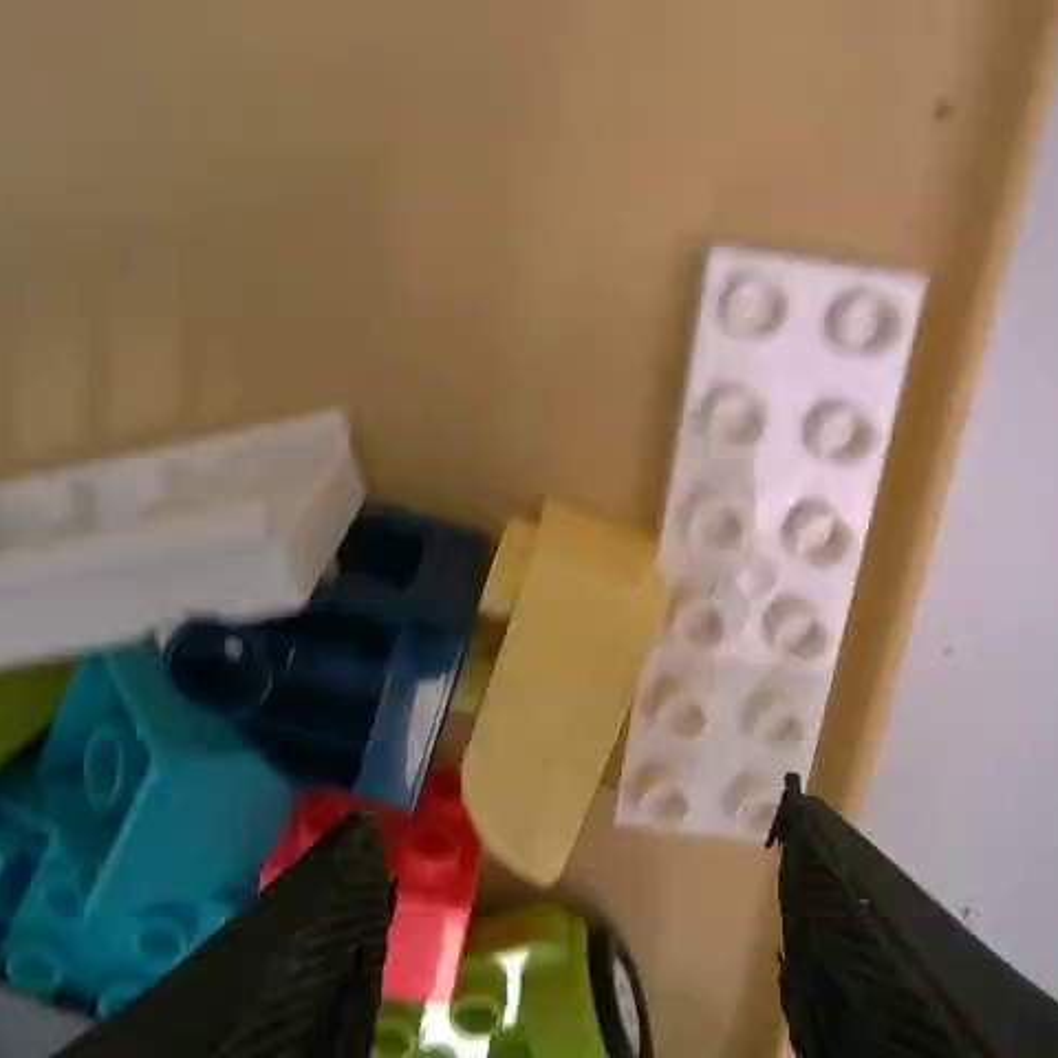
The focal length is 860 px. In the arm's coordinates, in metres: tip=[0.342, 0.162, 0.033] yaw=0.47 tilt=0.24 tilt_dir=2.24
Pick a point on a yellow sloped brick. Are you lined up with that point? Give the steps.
Yellow sloped brick: pixel (560, 699)
Going straight down, the gripper lands at: (592, 735)
Gap right in the image: about -0.004 m
Gap up in the image: about 0.005 m
Image right, in the arm's axes = (cos(yaw), sin(yaw)) = (cos(0.47), sin(0.47)) = (0.892, 0.453)
Image up, in the arm's axes = (-sin(yaw), cos(yaw)) = (-0.453, 0.892)
Move = gap right * image right + gap up * image up = -0.004 * (0.892, 0.453) + 0.005 * (-0.453, 0.892) = (-0.006, 0.003) m
New position = tip + move = (0.342, 0.162) + (-0.006, 0.003) = (0.336, 0.165) m
Distance to move = sqrt((-0.006)^2 + 0.003^2) = 0.007 m
Lined up (within 0.02 m)? 0.007 < 0.02, so yes
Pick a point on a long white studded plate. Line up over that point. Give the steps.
Long white studded plate: pixel (774, 541)
Going straight down, the gripper lands at: (592, 735)
Gap right in the image: about 0.029 m
Gap up in the image: about 0.024 m
Image right, in the arm's axes = (cos(yaw), sin(yaw)) = (cos(0.47), sin(0.47)) = (0.892, 0.453)
Image up, in the arm's axes = (-sin(yaw), cos(yaw)) = (-0.453, 0.892)
Move = gap right * image right + gap up * image up = 0.029 * (0.892, 0.453) + 0.024 * (-0.453, 0.892) = (0.015, 0.035) m
New position = tip + move = (0.342, 0.162) + (0.015, 0.035) = (0.357, 0.197) m
Distance to move = sqrt(0.015^2 + 0.035^2) = 0.038 m
Lined up to begin with (within 0.02 m)? 0.038 >= 0.02, so no
